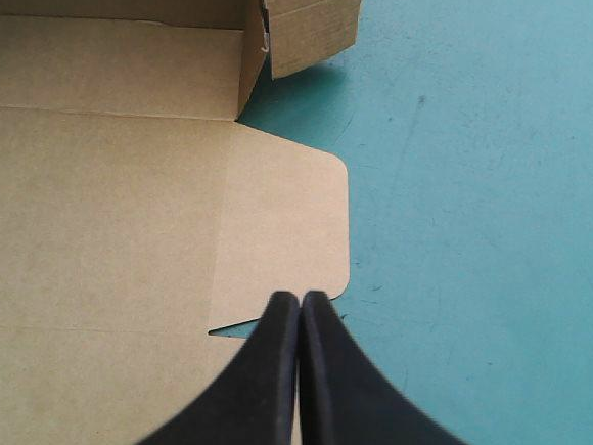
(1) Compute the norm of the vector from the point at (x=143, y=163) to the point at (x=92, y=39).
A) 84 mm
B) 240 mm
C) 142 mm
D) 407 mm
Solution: C) 142 mm
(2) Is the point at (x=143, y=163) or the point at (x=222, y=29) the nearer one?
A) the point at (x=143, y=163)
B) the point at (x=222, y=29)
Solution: A) the point at (x=143, y=163)
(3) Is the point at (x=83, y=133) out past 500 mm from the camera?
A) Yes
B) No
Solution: B) No
